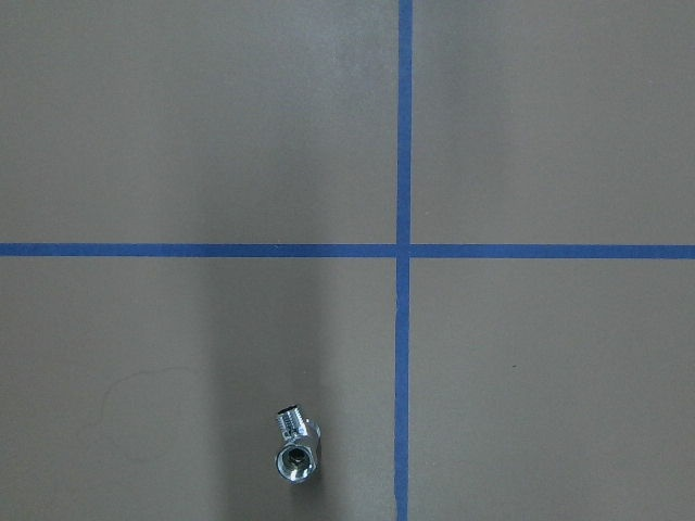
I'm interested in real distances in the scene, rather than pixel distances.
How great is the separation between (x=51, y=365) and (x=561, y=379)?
0.388 metres

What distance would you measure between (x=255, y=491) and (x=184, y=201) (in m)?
0.227

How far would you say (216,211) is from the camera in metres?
0.381

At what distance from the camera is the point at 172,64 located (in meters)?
0.382

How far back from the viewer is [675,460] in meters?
0.365

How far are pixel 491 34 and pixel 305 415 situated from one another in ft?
1.039

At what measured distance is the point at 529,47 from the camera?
0.369m

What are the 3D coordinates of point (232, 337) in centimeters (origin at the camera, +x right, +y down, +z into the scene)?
(-8.7, 6.0, 38.1)

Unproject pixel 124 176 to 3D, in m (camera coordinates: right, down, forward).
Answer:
(-0.171, -0.063, 0.384)

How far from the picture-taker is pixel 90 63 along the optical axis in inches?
15.15

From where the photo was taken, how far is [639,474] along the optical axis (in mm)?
367

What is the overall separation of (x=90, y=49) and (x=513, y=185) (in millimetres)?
338

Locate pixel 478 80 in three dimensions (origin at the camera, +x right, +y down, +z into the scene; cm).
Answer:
(9.7, -13.2, 37.1)

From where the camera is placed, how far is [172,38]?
38.2 centimetres

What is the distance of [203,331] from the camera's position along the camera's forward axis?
1.253 feet

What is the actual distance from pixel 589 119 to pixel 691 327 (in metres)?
0.169

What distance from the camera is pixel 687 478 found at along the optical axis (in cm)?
36.5

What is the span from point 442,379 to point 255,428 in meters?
0.146
